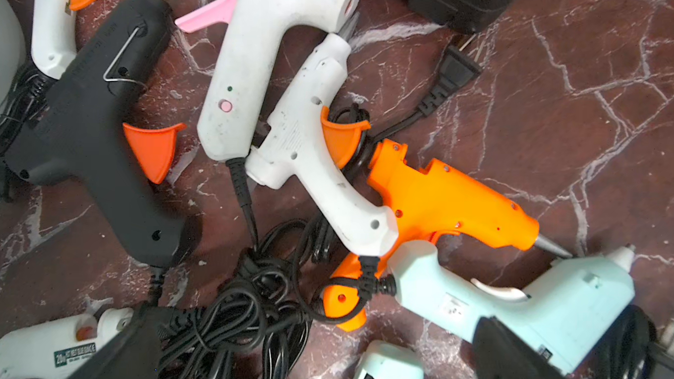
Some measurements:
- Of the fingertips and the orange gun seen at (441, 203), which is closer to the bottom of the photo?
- The fingertips
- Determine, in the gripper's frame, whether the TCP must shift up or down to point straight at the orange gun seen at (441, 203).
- Down
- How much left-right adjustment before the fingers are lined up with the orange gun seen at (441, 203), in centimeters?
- Right by 7.6 cm
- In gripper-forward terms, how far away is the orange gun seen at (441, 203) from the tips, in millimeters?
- 104 mm
